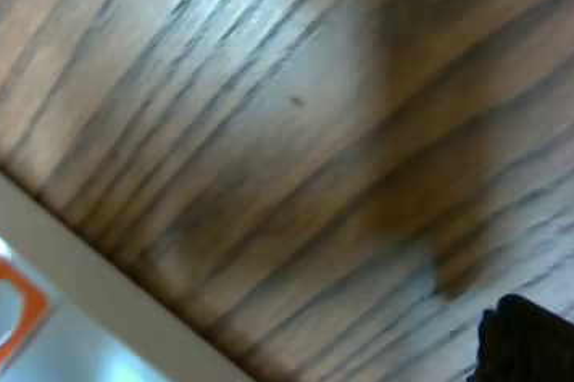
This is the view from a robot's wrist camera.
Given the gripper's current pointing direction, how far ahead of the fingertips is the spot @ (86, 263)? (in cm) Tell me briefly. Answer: 2.0 cm forward.
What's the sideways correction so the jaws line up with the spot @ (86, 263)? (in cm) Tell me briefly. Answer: Roughly 3.3 cm to the left.
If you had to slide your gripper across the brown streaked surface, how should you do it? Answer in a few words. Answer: lightly, to avoid scratching it
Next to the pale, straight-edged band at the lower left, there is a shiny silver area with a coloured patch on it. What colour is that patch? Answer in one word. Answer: orange
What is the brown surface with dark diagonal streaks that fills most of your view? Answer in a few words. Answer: a wood-grain surface
